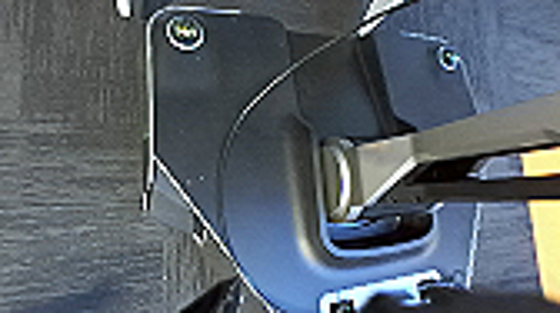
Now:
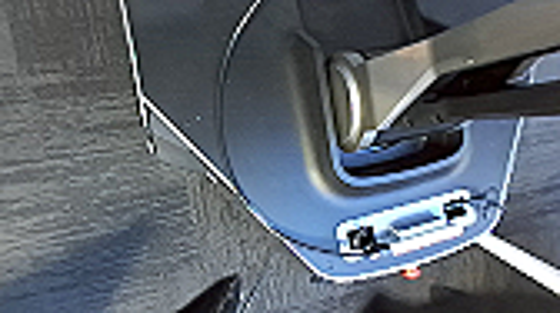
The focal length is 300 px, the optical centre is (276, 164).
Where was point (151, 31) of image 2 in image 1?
[171, 99]
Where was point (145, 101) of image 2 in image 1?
[154, 157]
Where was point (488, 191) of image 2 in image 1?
[455, 274]
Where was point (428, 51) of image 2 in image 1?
[409, 144]
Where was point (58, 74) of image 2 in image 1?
[56, 125]
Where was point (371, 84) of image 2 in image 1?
[360, 166]
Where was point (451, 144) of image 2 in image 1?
[422, 227]
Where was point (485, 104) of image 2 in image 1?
[456, 188]
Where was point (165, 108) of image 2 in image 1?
[171, 165]
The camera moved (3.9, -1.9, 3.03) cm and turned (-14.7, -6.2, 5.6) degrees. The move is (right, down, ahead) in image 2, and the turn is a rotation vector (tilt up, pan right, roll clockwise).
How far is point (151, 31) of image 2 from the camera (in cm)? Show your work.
Same point in image 1: (171, 99)
Lens distortion: small
With the camera's turn undone = (171, 99) rotated by (14.7, 6.2, -5.6) degrees = (189, 26)
Shift in x = 189 - 151 = 38 px
Pixels from centre = 189 - 276 = -87 px
Depth = (focal length * move right - pixels from centre * move ahead) / shift = (300 * 3.9 - (-87) * 3.03) / 38 = (1170 - (-263.61)) / 38 = 1433.61 / 38 = 37.7 cm
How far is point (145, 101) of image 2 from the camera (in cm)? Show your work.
Same point in image 1: (154, 157)
Lens distortion: small
With the camera's turn undone = (154, 157) rotated by (14.7, 6.2, -5.6) degrees = (183, 90)
Shift in x = 183 - 145 = 38 px
Pixels from centre = 183 - 276 = -93 px
Depth = (focal length * move right - pixels from centre * move ahead) / shift = (300 * 3.9 - (-93) * 3.03) / 38 = (1170 - (-281.79)) / 38 = 1451.79 / 38 = 38.2 cm
